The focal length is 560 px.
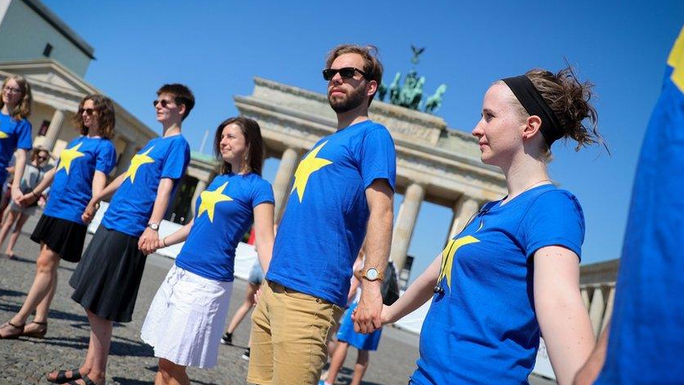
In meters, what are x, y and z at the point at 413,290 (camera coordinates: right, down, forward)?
(0.27, 0.38, 2.16)

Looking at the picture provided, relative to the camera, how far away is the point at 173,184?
4087 millimetres

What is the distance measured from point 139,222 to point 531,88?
306 cm

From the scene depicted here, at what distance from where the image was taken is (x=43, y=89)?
41495 millimetres

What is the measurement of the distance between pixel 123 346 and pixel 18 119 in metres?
2.60

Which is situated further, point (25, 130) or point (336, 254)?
point (25, 130)

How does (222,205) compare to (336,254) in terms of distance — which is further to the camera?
(222,205)

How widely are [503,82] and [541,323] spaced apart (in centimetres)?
94

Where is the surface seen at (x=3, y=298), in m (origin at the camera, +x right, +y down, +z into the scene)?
(-3.80, 1.18, 6.13)

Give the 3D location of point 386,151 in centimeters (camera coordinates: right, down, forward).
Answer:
(22, -20, 270)

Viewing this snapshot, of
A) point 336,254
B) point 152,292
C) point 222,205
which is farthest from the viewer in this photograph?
point 152,292

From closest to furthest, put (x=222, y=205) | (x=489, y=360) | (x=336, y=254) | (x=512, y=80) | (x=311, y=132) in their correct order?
(x=489, y=360) < (x=512, y=80) < (x=336, y=254) < (x=222, y=205) < (x=311, y=132)

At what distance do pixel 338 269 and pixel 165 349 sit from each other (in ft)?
4.01

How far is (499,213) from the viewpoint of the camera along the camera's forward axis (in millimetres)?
1807

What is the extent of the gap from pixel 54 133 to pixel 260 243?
43728 mm

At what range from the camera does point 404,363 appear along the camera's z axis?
11.1 m

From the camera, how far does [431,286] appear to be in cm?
211

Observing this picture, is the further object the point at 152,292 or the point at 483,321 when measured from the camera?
the point at 152,292

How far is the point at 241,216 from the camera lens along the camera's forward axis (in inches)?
139

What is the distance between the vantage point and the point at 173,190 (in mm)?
4123

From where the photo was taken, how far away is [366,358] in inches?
256

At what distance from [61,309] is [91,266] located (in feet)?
10.4

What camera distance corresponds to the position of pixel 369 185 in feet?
8.68
